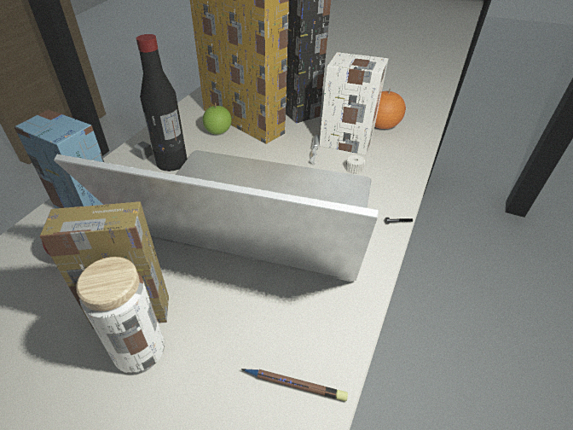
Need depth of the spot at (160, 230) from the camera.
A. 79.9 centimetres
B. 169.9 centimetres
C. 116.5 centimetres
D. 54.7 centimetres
D
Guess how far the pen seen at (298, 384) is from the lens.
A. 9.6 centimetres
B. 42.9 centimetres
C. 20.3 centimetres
B
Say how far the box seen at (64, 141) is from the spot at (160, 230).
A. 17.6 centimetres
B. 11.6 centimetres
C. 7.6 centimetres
A
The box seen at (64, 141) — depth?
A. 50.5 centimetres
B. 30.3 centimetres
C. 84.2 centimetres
A
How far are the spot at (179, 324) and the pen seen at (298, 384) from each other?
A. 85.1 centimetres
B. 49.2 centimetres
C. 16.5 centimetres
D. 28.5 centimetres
C
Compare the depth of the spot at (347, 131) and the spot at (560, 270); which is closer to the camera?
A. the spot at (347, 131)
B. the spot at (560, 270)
A
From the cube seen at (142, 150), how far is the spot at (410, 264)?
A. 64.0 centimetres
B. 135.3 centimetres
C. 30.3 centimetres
B
